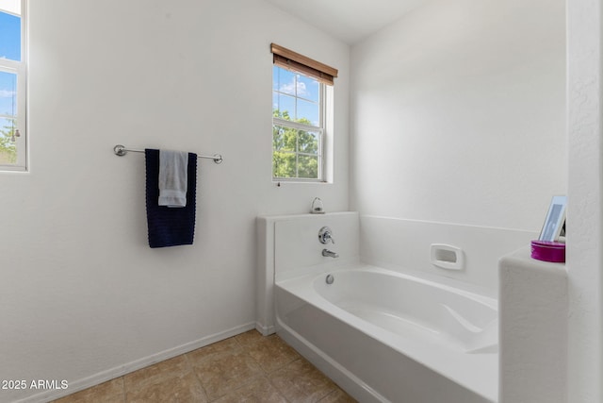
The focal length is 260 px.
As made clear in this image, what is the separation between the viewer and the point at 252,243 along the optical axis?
6.94 ft

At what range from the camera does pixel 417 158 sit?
86.0 inches

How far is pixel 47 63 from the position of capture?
137 centimetres

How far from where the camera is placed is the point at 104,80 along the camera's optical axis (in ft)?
4.99

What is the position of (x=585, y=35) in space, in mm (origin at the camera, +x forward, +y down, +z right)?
(687, -434, 743)

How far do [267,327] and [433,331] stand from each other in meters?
1.23

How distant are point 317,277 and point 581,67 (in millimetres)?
1849

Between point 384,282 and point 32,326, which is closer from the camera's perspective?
point 32,326

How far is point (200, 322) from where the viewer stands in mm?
1872

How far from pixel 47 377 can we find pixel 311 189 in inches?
81.8

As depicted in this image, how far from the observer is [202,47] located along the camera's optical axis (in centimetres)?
186

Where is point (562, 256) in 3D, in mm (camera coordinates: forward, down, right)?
(771, 161, 768)

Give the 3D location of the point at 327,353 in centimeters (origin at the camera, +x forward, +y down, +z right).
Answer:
(158, 91, 16)

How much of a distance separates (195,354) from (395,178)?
207 cm

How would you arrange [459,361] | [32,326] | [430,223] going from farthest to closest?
[430,223] → [32,326] → [459,361]

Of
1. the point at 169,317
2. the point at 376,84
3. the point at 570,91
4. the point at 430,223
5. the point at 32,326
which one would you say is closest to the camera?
the point at 570,91

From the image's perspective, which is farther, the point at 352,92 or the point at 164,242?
the point at 352,92

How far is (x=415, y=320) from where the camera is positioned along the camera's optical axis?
79.7 inches

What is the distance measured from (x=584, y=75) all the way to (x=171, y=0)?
2.15 metres

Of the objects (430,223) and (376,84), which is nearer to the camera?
(430,223)

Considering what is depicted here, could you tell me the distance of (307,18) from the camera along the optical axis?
2.34 m

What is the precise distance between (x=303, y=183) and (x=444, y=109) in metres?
1.27

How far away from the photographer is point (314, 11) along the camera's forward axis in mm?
2260
